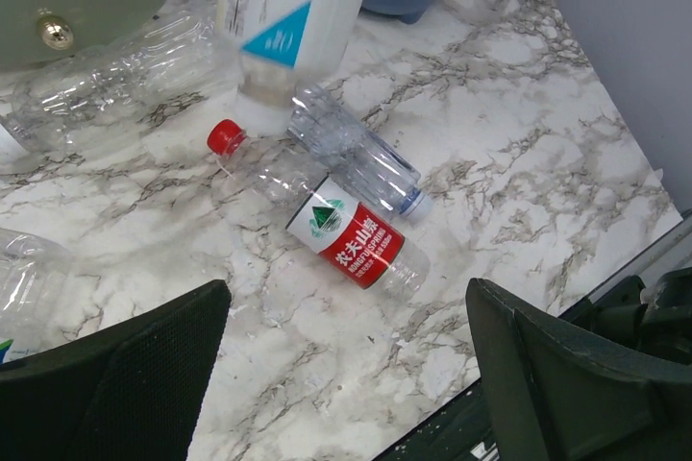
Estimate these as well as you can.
[request] how far is the hand from the red cap at pixel (226, 137) at the finger tips
Answer in millimeters.
[reply] 260 millimeters.
